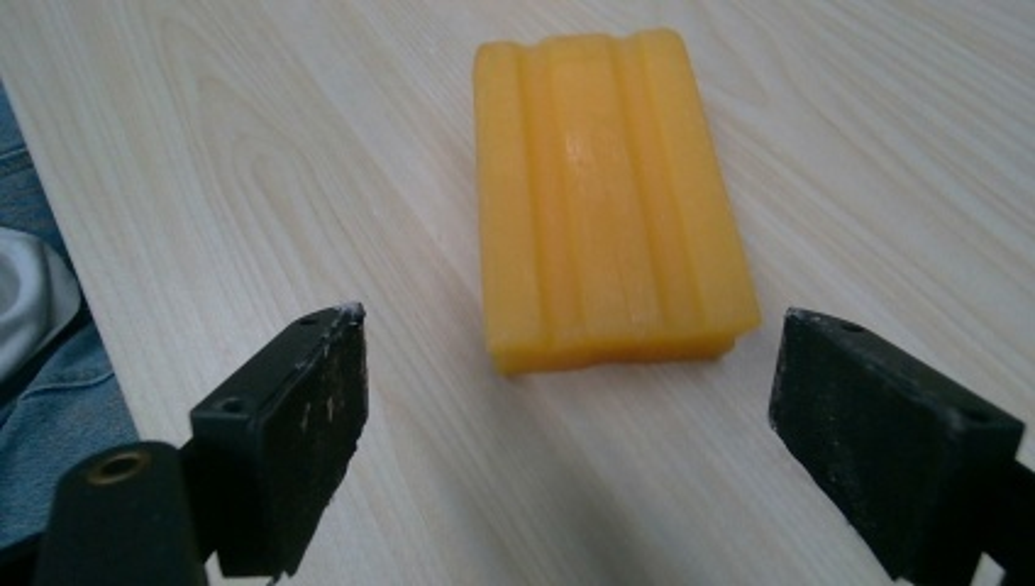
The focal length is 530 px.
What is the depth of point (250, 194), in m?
0.192
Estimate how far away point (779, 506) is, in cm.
14.7
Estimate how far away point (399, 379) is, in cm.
16.4
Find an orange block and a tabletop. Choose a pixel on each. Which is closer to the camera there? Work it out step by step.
Orange block: at (606, 194), depth ≈ 15.3 cm
Tabletop: at (879, 147), depth ≈ 19.4 cm
Comparison: 15.3 < 19.4
Closer: orange block
